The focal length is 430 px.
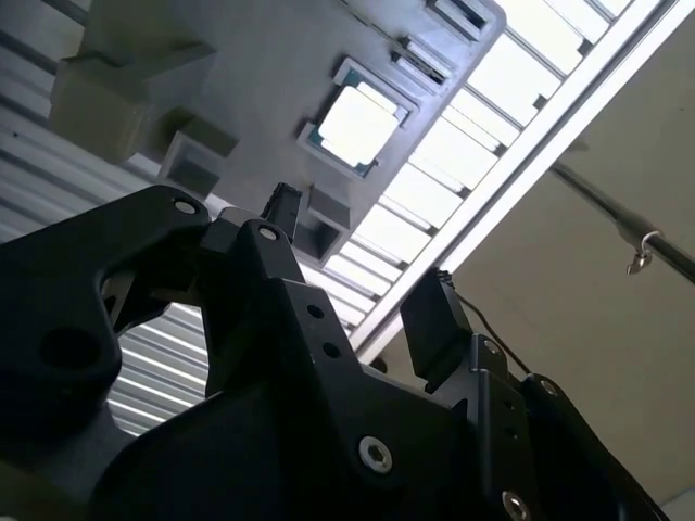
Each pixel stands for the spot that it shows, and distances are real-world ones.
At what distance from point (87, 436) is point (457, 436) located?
0.06 metres

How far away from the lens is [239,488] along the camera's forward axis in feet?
0.19

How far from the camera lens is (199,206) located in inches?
4.17

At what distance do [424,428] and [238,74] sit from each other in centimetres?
26.2

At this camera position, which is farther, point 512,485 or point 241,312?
point 241,312

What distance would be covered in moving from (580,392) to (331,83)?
1.79m

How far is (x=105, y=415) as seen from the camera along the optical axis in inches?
2.45

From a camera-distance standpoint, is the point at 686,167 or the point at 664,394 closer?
the point at 686,167

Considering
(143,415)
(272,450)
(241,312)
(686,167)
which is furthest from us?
(686,167)

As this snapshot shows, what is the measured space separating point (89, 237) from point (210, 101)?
9.20 inches

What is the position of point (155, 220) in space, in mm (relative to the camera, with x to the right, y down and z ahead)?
(-41, -8, 92)

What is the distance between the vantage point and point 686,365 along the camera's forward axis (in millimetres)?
1603

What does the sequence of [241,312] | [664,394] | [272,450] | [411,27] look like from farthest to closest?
[664,394] > [411,27] > [241,312] > [272,450]

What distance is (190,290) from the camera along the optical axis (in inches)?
3.98

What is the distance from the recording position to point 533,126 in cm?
30.3

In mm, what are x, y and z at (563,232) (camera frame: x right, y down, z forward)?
(648, -81, 1278)

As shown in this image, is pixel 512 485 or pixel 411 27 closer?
pixel 512 485

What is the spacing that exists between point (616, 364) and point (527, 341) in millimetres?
382

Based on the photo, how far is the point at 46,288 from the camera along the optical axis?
6.5 centimetres

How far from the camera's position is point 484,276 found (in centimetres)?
136.2

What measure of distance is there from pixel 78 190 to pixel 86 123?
198mm

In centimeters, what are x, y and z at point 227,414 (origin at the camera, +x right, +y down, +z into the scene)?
(-1.9, 2.4, 6.7)

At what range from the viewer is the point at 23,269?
0.215 feet
